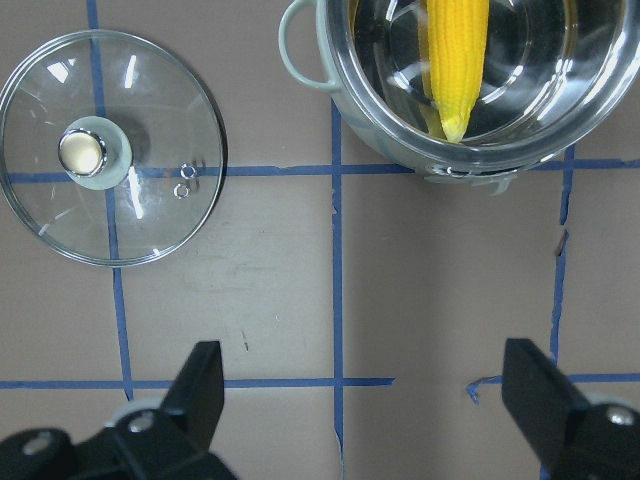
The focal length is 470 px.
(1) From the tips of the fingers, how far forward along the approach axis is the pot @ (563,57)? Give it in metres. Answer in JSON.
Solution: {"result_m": 0.260}
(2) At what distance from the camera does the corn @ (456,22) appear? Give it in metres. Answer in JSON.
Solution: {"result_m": 0.368}
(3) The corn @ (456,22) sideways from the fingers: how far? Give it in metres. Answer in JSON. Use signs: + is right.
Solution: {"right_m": 0.084}
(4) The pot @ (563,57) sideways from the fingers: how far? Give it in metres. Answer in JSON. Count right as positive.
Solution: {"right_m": 0.175}
